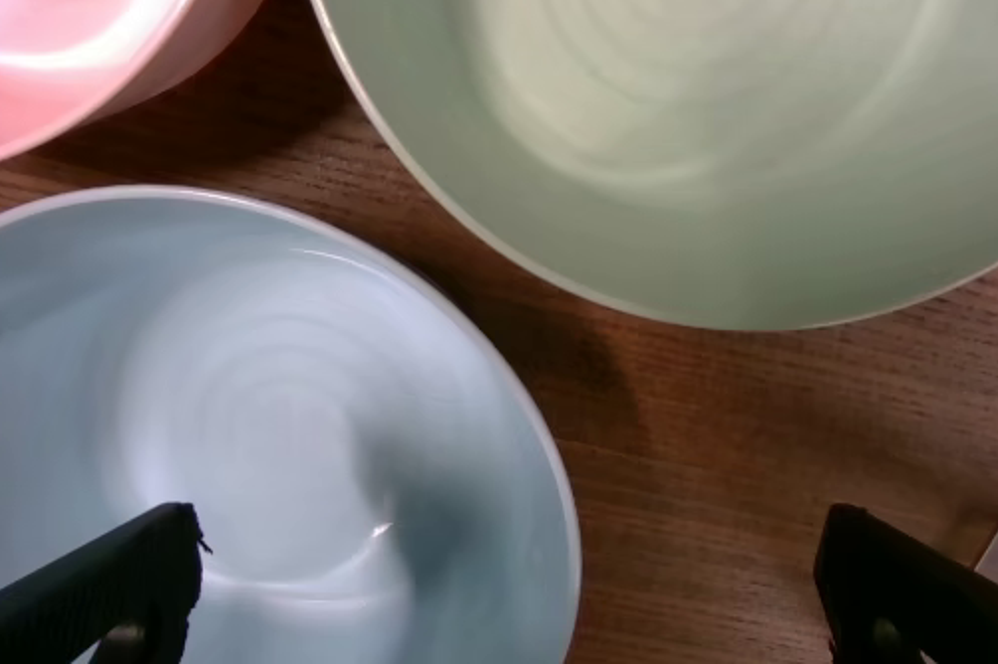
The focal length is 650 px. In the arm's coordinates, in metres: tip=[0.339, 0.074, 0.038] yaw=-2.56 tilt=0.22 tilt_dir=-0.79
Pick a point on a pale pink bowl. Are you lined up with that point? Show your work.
Pale pink bowl: pixel (30, 36)
Where the gripper would land: (512, 470)
Offset right in the image ≈ -0.097 m
Offset up in the image ≈ 0.077 m
Image right, in the arm's axes = (cos(yaw), sin(yaw)) = (cos(-2.56), sin(-2.56)) = (-0.836, -0.549)
Image up, in the arm's axes = (-sin(yaw), cos(yaw)) = (0.549, -0.836)
Move = offset right × image right + offset up × image up = -0.097 × (-0.836, -0.549) + 0.077 × (0.549, -0.836) = (0.123, -0.011) m
New position = tip + move = (0.339, 0.074) + (0.123, -0.011) = (0.462, 0.063) m
Distance to move = √(0.123² + (-0.011)²) = 0.123 m
Lined up (within 0.02 m)? 0.123 ≥ 0.02, so no
